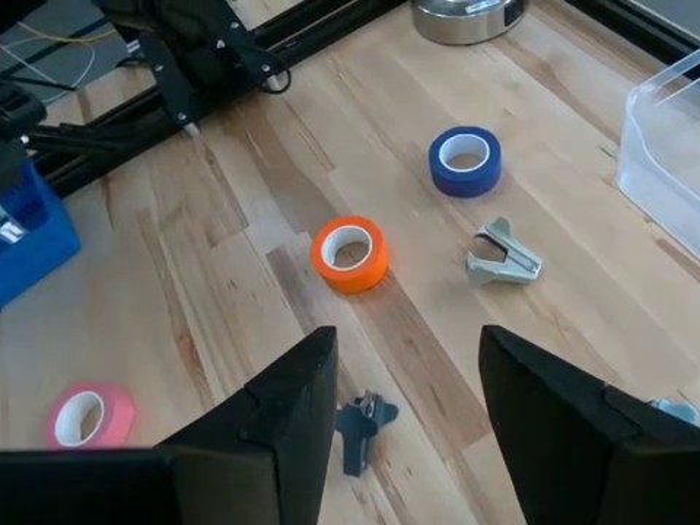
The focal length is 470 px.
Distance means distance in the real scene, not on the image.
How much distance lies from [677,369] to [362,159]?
0.315 m

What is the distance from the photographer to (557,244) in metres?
0.369

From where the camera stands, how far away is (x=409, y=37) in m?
0.536

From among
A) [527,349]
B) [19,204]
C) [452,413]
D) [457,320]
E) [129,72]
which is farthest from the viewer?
[129,72]

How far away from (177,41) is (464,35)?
30.5 centimetres

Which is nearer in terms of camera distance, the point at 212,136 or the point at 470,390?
the point at 470,390

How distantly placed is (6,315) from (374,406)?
40.1 cm

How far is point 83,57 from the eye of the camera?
238.7cm

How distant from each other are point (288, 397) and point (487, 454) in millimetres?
283

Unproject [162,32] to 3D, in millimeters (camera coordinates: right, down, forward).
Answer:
(-191, -235, 488)

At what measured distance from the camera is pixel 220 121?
55.0cm

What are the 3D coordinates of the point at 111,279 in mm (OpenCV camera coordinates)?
(-236, 17, 477)

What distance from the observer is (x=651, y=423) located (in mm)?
61

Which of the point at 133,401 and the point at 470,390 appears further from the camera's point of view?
the point at 133,401

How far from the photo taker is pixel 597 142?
404 millimetres

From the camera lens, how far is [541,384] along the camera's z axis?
74 millimetres

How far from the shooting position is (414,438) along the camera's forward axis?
329mm

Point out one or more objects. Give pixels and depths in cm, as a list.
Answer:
- dark staple remover [362, 425]: 30.7 cm
